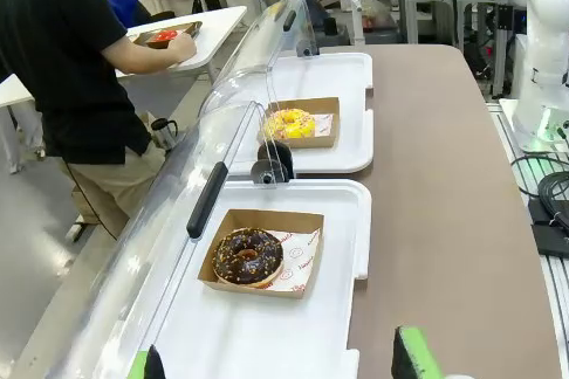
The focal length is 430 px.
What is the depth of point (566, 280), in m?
0.579
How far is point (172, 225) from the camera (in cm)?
39.0
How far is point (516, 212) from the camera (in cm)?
53.3
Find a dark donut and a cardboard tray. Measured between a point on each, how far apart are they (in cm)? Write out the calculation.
Dark donut: at (248, 257), depth ≈ 54.9 cm
Cardboard tray: at (293, 222), depth ≈ 58.6 cm
Difference across the image ≈ 7.7 cm
Depth difference = 58.6 − 54.9 = 3.7 cm
Total distance = √(difference across the image² + depth difference²) = √(7.7² + 3.7²) = 8.5 cm
